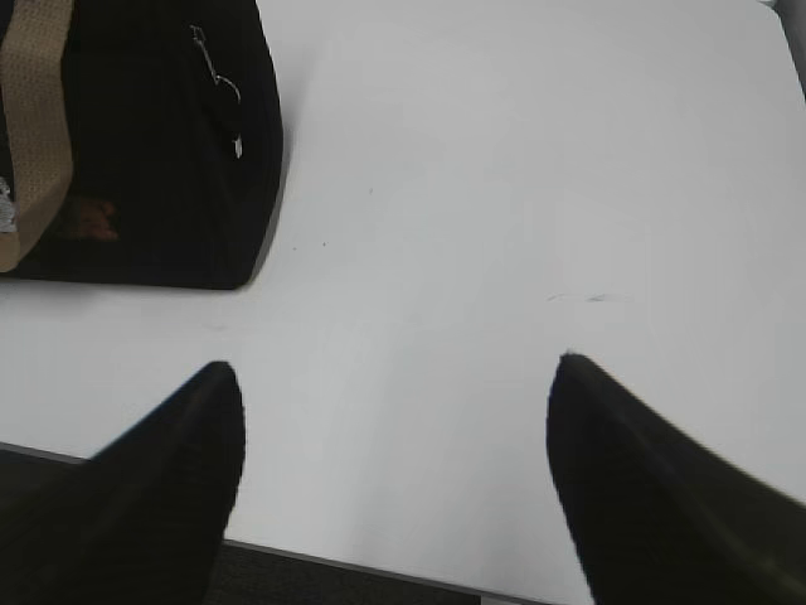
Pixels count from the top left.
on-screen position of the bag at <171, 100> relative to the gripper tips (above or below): above
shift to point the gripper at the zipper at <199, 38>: 0.092 metres left, 0.055 metres up
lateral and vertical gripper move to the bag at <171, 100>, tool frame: 0.101 metres left, 0.030 metres up
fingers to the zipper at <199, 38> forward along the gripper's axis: 0.224 metres
